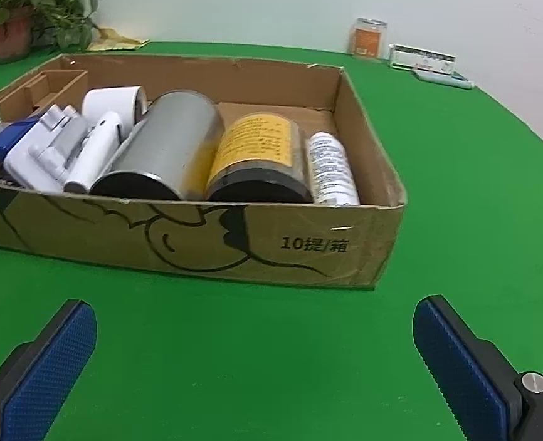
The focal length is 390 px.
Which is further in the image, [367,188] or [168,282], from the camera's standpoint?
[367,188]

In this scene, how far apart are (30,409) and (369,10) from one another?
106.3cm

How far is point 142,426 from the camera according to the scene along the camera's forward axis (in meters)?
0.190

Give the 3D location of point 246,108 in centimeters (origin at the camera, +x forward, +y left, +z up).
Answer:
(53.6, 3.6, 16.0)

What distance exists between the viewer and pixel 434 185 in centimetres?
43.5

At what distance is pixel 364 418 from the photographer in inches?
8.17

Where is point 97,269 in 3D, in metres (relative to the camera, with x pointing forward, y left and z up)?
(0.283, 0.136, -0.040)

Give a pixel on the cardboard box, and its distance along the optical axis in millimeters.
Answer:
(158, 242), 259 millimeters

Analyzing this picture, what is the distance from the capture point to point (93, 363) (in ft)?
0.713

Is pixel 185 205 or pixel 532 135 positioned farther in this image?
pixel 532 135

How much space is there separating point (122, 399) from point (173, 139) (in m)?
0.190

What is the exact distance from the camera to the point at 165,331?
248 millimetres

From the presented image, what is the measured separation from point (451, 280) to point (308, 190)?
0.523ft

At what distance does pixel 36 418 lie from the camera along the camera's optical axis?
6.7 centimetres

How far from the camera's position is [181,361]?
0.755 ft

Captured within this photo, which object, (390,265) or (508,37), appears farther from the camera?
(508,37)

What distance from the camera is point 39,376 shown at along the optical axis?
0.072 meters

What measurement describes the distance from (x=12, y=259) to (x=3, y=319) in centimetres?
6.5
